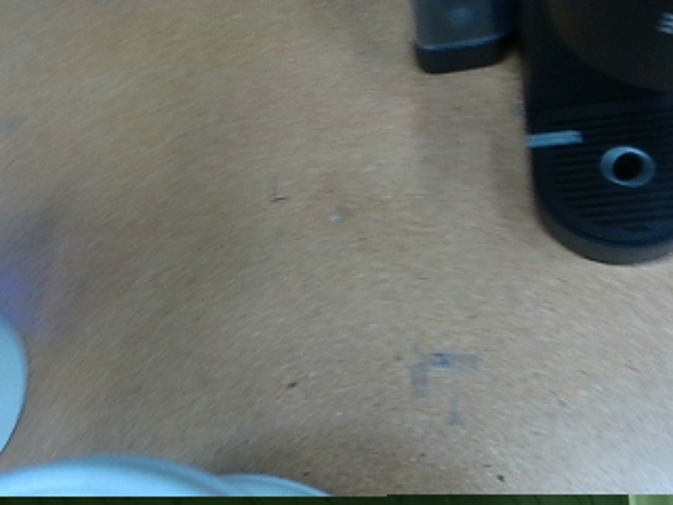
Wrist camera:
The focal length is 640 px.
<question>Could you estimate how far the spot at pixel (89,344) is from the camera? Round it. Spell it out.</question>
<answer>Twenty inches</answer>
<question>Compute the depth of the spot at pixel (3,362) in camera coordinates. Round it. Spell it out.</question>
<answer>Nineteen inches</answer>
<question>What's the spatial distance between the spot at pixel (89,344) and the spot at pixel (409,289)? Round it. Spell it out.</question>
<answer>Ten inches</answer>
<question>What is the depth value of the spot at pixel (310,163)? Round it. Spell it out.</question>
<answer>Twenty inches</answer>
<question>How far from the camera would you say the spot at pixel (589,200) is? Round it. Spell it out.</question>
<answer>Sixteen inches</answer>
